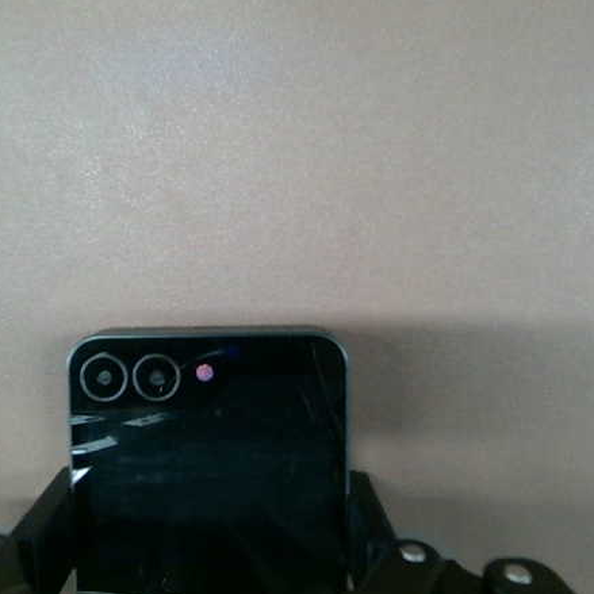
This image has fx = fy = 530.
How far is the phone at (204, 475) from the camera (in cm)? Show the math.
Actual span ≈ 7.1 cm
Edges: (72, 477), (348, 474)
Span in pixels = √((348 − 72)² + (477 − 474)²) = 276 px
Depth = focal length × actual span ÷ span in pixels = 530 × 7.1 ÷ 276 = 13.6 cm
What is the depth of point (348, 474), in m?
0.135
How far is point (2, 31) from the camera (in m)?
0.143
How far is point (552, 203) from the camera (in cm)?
14.4
